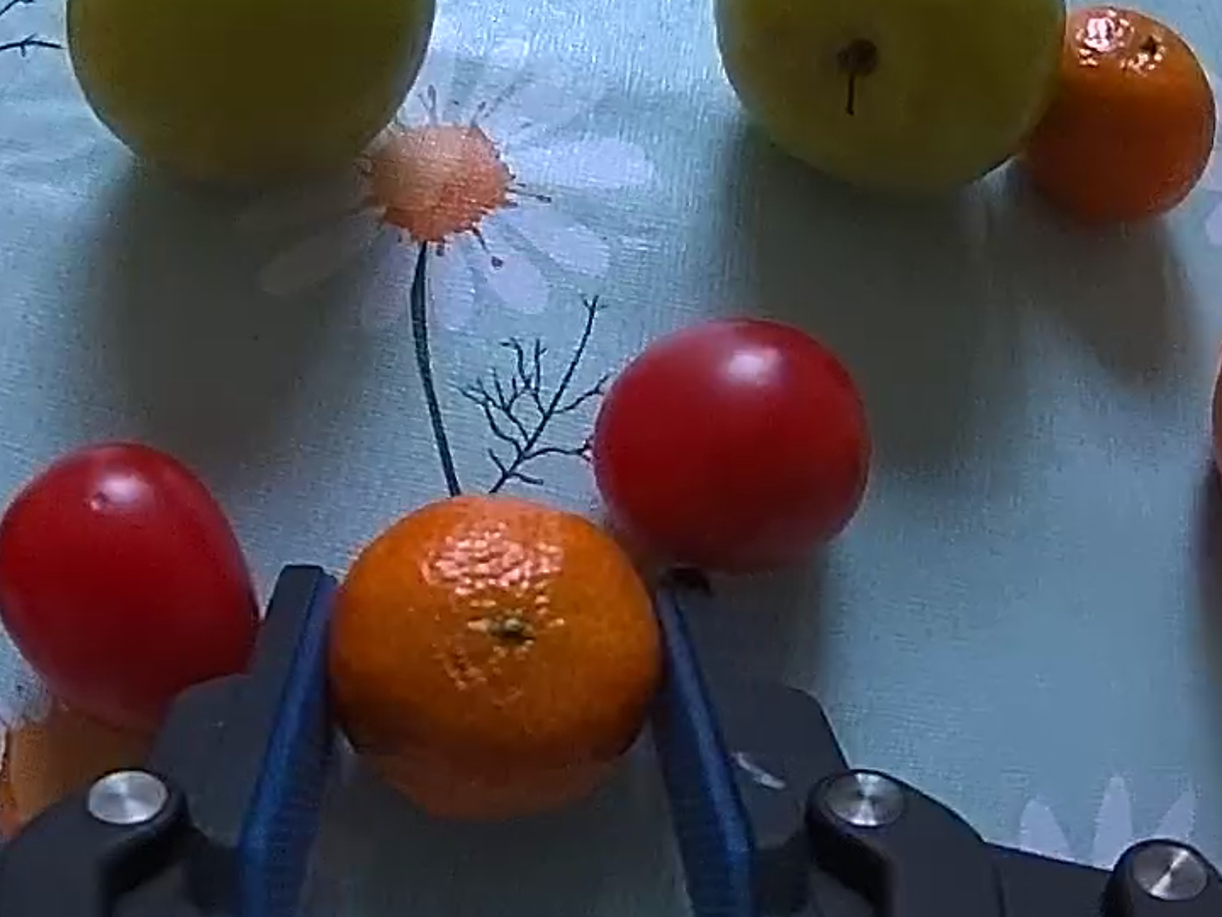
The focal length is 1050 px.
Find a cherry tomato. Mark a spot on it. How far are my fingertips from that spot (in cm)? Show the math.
Where the fingertips would meet: at (492, 630), depth: about 12.9 cm
Cherry tomato: at (732, 440), depth: about 11.3 cm
Forward = object depth - fingertip depth = 11.3 - 12.9 = -1.6 cm
Right of the fingertips: about 2.6 cm
Down from the fingertips: about -2.6 cm
Straight-line distance = sqrt(forward^2 + right^2 + down^2) = sqrt((-1.6)^2 + 2.6^2 + (-2.6)^2) = 4.0 cm
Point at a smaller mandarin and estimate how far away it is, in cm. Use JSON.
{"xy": [1119, 150], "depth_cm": 13.9}
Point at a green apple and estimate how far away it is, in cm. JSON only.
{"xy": [891, 4], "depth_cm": 12.6}
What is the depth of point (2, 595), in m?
0.107
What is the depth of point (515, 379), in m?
0.142
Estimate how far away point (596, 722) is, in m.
0.099
